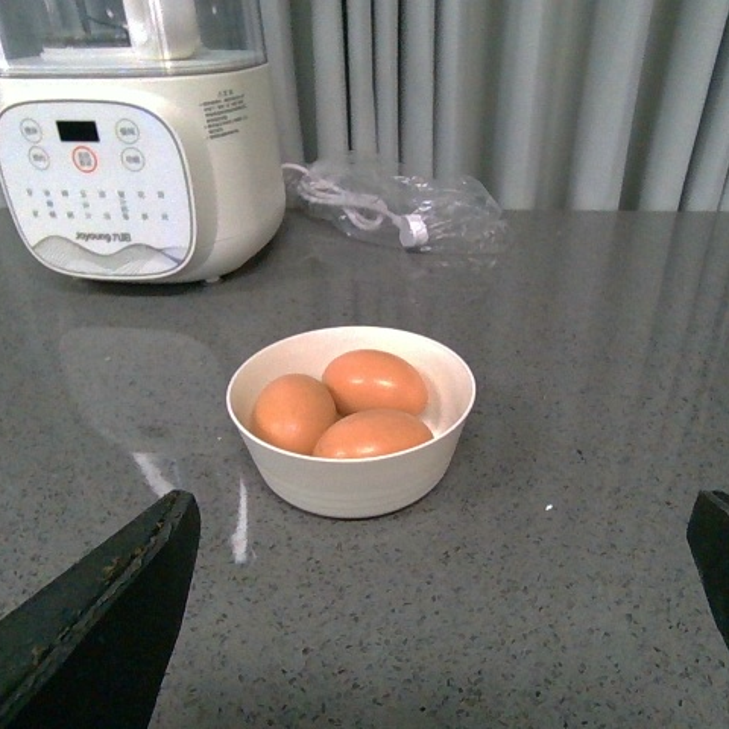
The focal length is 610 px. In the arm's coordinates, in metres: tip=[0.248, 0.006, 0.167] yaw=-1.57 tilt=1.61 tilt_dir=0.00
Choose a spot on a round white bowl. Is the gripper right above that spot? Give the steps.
Round white bowl: pixel (354, 473)
Going straight down, the gripper lands: below the image
Error right in the image ~ -0.023 m
Error up in the image ~ 0.124 m
Image right, in the arm's axes = (cos(yaw), sin(yaw)) = (cos(-1.57), sin(-1.57)) = (0.001, -1.000)
Image up, in the arm's axes = (-sin(yaw), cos(yaw)) = (1.000, 0.001)
Move = error right * image right + error up * image up = -0.023 * (0.001, -1.000) + 0.124 * (1.000, 0.001) = (0.124, 0.023) m
Target = tip + move = (0.248, 0.006) + (0.124, 0.023) = (0.372, 0.029) m
Length of the move = sqrt(0.124**2 + 0.023**2) = 0.126 m
Lined up (within 0.02 m)? 0.126 >= 0.02, so no
